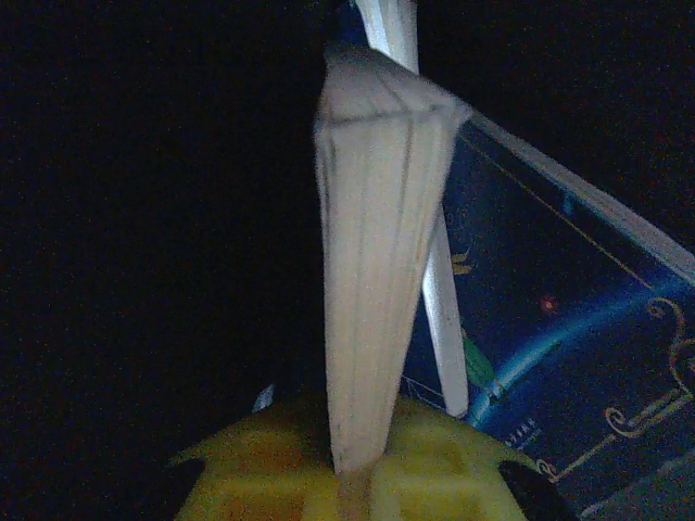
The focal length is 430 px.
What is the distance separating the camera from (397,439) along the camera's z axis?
0.070 metres

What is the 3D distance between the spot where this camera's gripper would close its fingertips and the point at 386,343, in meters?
0.043

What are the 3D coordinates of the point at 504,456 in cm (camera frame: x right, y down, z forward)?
(2.4, 3.0, 6.5)

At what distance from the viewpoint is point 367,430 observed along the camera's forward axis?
62 millimetres

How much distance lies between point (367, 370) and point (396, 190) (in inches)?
0.99

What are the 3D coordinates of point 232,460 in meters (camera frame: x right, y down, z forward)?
(-0.017, 0.031, 0.065)

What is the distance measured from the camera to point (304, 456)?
0.065 m

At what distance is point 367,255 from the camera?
5.1 centimetres

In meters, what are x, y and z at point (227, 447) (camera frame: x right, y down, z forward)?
(-0.019, 0.030, 0.068)

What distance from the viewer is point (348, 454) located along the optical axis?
0.204ft

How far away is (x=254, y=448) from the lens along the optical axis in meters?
0.070

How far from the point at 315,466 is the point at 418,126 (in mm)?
49

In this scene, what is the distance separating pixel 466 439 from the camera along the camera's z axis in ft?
0.231

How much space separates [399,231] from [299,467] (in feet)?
0.125

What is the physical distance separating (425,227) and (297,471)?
3.9 cm

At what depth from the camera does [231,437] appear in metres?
0.070

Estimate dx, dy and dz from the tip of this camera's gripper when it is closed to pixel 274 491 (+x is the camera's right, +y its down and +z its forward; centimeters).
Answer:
(-1.1, -0.2, -3.5)

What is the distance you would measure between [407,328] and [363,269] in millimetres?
11

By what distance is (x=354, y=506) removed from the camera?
6.5 centimetres
